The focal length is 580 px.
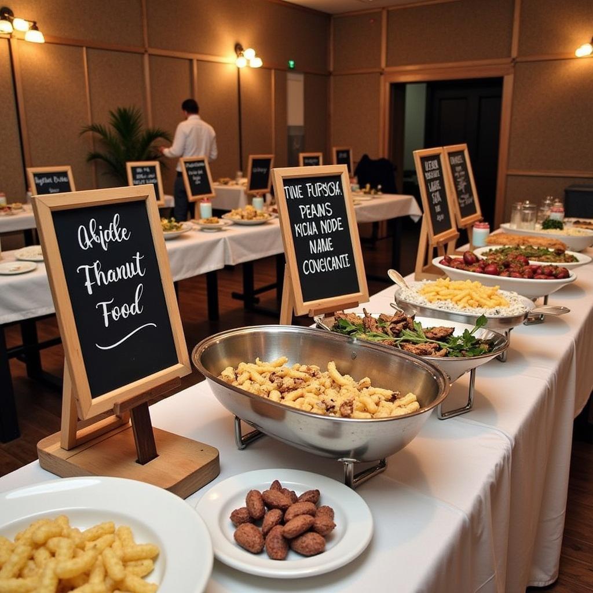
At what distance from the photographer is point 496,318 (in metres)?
1.39

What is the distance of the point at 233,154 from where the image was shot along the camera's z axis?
7398 mm

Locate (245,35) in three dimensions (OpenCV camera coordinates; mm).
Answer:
(-631, -3251, 7254)

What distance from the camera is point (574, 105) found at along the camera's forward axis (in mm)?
6629

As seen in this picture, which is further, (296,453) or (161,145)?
(161,145)

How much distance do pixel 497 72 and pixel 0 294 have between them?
6.49 m

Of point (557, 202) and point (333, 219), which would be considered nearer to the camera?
point (333, 219)

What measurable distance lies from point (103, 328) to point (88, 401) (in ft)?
0.38

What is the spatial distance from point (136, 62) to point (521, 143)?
14.9 feet

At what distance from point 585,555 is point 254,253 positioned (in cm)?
256

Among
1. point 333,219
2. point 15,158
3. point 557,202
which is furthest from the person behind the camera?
point 15,158

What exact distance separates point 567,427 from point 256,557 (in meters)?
1.18

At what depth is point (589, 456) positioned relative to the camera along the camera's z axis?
8.08 ft

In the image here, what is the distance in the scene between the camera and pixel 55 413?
9.48 ft

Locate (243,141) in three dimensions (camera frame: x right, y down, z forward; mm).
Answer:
(-683, -1997, 7504)

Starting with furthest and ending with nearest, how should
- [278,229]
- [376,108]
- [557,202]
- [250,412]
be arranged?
[376,108], [278,229], [557,202], [250,412]

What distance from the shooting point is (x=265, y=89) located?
25.2ft

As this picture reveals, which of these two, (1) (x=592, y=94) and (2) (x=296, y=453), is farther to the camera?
(1) (x=592, y=94)

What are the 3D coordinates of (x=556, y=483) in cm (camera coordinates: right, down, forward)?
(71, 51, 159)

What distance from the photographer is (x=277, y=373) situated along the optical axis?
42.8 inches

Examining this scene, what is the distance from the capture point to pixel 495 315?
4.61 ft

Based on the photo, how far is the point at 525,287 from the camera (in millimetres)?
1804

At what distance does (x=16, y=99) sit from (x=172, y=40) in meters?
1.98
